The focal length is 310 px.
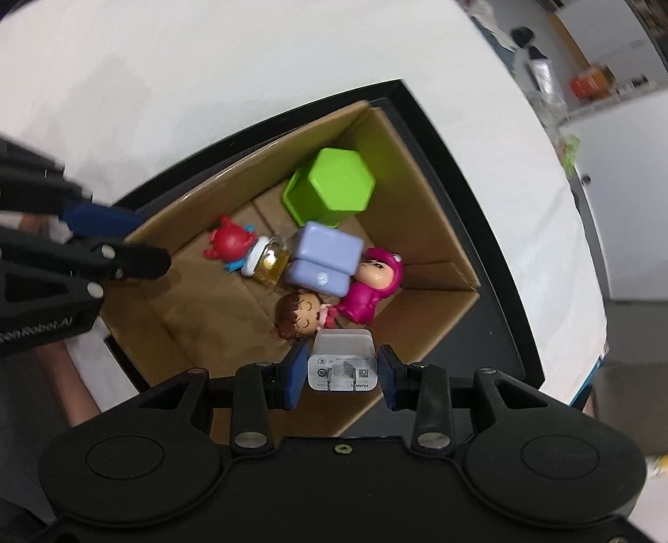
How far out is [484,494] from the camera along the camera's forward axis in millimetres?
39

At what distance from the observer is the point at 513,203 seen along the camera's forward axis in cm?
35.0

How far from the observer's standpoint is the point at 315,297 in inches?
8.40

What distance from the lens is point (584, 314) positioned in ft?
1.356

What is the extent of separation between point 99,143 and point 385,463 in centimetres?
29.5

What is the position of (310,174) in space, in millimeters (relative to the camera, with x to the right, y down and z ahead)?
(-21, -63, 186)

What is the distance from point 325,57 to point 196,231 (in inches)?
8.74

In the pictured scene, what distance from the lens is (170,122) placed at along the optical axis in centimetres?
21.0

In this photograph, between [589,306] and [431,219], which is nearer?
[431,219]

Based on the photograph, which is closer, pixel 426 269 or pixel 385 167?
pixel 385 167

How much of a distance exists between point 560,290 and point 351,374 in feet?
1.370

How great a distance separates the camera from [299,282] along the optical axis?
0.197 meters

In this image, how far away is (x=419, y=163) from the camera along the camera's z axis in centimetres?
29.7

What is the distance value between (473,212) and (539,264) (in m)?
0.161

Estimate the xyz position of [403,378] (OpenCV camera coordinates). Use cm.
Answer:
(1.9, 3.3, 9.7)

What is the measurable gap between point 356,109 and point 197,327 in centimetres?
18.3

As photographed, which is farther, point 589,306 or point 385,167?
point 589,306

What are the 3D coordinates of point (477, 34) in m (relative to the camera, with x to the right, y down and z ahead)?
(0.213, -0.386, 0.350)

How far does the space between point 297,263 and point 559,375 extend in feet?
1.446

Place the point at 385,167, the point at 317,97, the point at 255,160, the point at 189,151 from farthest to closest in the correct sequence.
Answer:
the point at 317,97, the point at 189,151, the point at 385,167, the point at 255,160

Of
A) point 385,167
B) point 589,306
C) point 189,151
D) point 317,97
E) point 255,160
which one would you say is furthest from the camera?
point 589,306

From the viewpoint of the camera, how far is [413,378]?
96mm

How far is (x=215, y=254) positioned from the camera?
0.664ft
